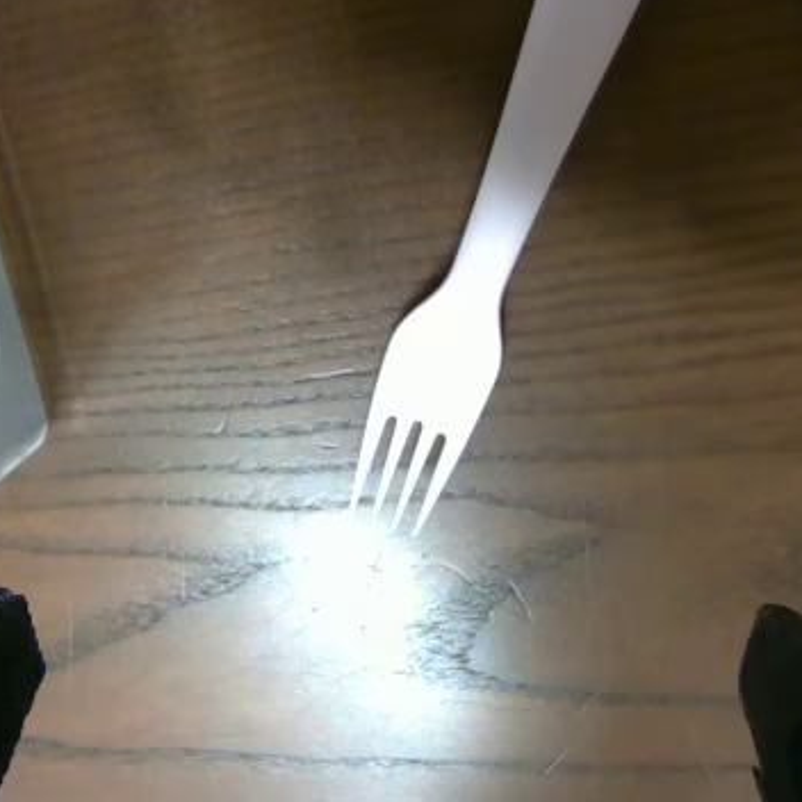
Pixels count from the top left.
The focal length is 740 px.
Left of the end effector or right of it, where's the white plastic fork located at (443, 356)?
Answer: right
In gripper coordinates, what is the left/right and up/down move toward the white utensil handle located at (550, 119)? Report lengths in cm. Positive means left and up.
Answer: [-3.4, 5.9]
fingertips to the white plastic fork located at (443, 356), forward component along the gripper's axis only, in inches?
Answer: 3.3
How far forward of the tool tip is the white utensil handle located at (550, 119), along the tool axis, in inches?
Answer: 3.4
